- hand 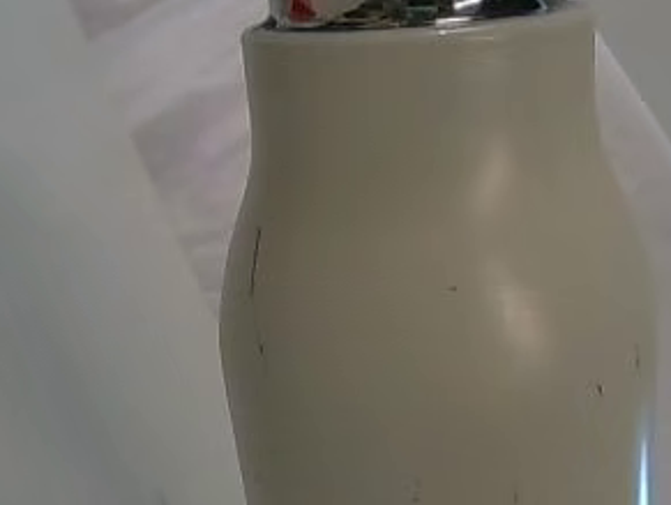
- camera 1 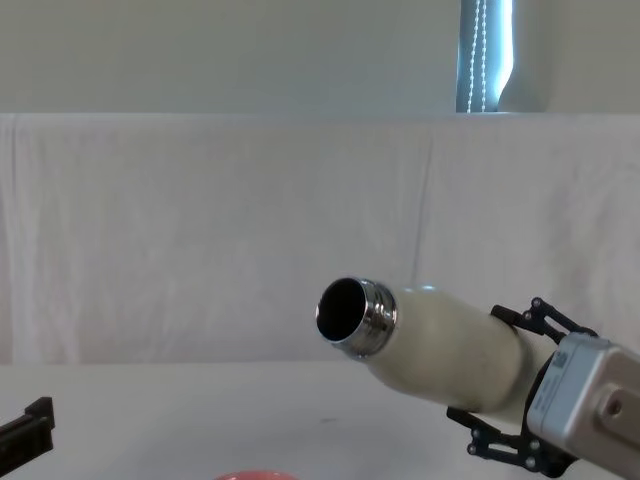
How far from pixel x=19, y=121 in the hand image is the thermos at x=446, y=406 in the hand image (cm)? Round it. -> 42
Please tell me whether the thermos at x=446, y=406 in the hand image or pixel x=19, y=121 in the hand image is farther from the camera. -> pixel x=19, y=121 in the hand image
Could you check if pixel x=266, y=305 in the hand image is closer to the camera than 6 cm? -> no
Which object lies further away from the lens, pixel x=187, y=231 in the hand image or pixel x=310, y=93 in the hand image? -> pixel x=187, y=231 in the hand image
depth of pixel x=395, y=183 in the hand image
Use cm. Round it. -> 11
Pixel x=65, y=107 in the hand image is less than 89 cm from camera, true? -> yes
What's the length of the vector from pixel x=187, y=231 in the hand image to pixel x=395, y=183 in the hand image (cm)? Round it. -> 57
